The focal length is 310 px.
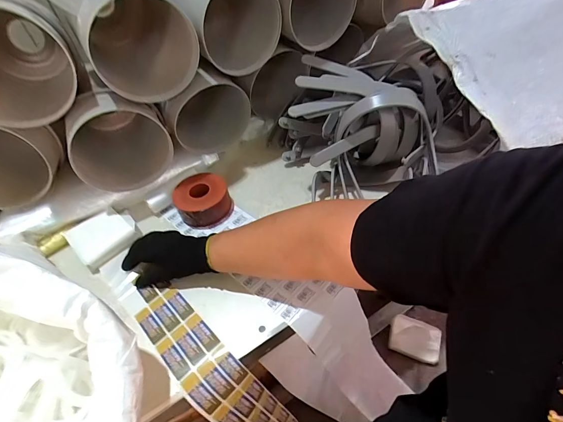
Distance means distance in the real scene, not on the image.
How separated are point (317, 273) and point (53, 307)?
29.7cm

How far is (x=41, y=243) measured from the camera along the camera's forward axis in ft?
1.833

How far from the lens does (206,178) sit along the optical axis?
0.594 metres

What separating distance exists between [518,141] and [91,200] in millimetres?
701

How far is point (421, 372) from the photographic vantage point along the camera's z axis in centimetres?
79.3

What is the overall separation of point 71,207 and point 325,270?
0.482 m

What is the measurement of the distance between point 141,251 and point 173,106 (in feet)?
0.904

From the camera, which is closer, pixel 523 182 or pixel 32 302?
pixel 523 182

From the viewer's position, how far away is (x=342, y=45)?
631 millimetres

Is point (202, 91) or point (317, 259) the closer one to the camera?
point (317, 259)

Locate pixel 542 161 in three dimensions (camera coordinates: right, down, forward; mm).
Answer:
(151, -29, 182)

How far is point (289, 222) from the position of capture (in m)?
0.390

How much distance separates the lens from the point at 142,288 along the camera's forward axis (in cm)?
50.1

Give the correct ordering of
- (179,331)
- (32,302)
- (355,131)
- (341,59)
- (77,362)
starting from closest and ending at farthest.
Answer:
(32,302) → (77,362) → (179,331) → (355,131) → (341,59)

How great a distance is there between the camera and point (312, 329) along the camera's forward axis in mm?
447

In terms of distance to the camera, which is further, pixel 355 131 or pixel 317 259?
pixel 355 131

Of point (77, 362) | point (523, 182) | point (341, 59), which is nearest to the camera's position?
point (523, 182)

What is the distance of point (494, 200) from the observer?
18.3 cm

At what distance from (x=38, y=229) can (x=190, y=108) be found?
345mm

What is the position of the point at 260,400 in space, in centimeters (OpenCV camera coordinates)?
(-3.1, 27.9, 46.4)

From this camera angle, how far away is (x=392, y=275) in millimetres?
283

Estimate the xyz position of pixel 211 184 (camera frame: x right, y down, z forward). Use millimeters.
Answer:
(-131, -50, 587)

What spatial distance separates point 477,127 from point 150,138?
0.700 m
